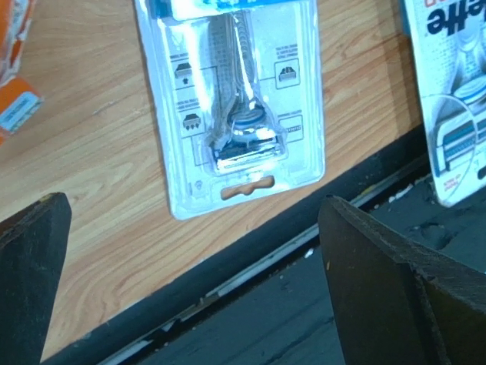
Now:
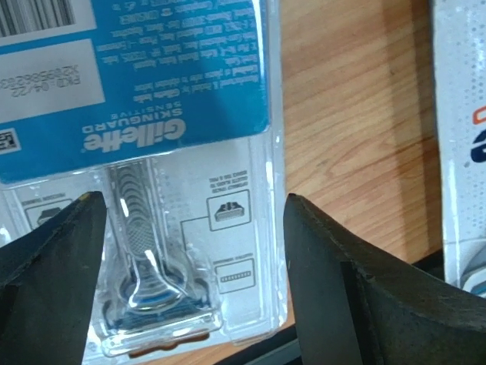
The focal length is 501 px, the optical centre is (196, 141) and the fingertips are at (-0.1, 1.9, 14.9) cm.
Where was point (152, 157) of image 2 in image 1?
[253, 12]
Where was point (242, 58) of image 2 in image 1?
out of view
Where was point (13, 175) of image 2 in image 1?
[182, 14]
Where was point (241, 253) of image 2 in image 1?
[294, 109]
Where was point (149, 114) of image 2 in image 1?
out of view
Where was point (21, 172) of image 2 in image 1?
[187, 12]
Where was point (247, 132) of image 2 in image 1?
out of view
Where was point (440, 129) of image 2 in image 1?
[407, 9]
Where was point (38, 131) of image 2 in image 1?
out of view
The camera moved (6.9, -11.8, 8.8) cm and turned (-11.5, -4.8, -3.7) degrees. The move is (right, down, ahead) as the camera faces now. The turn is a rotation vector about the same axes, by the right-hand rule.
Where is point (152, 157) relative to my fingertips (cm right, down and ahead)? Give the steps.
Match in image 1: (253, 12)
Lens distortion: small
With the camera's turn undone = (253, 12) rotated by (11.5, 4.8, 3.7) degrees = (315, -100)
Parallax in y = -100 - 157 = -257 px
Pixels from centre = -100 - 141 = -241 px
Depth = (focal length * move down - pixels from centre * move ahead) / parallax = (501 * (-11.8) - (-241) * 8.8) / (-257) = (-5911.8 - (-2120.8)) / (-257) = -3791 / (-257) = 14.8 cm
Right of the camera = (x - centre x) * depth / focal length = (152 - 196) * 14.8 / 501 = -1.3 cm
Down from the camera = (y - centre y) * depth / focal length = (157 - 141) * 14.8 / 501 = 0.5 cm
Offset = (right, down, depth) - fingertips = (-1.3, 0.5, 14.8) - (-0.1, 1.9, 14.9) = (-1.2, -1.4, -0.1) cm
Between the fingers? maybe
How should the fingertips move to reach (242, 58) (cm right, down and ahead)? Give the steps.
Match in image 1: out of view, so can't triangulate
Estimated depth: about 13.4 cm
Right of the camera = (x - centre x) * depth / focal length = (242 - 196) * 13.4 / 501 = 1.2 cm
Down from the camera = (y - centre y) * depth / focal length = (58 - 141) * 13.4 / 501 = -2.2 cm
Offset = (right, down, depth) - fingertips = (1.2, -2.2, 13.4) - (-0.1, 1.9, 14.9) = (1.3, -4.1, -1.5) cm
Between the fingers? no
